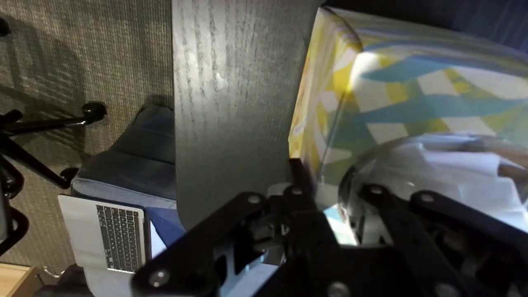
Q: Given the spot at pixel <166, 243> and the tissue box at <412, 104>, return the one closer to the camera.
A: tissue box at <412, 104>
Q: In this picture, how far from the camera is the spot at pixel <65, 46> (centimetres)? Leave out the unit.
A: 101.5
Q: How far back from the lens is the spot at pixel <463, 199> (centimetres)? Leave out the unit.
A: 13.1
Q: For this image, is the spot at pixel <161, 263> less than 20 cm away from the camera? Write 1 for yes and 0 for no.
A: 1
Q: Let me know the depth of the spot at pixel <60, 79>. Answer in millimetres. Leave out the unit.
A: 1087
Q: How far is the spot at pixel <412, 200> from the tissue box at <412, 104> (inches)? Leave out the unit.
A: 1.5
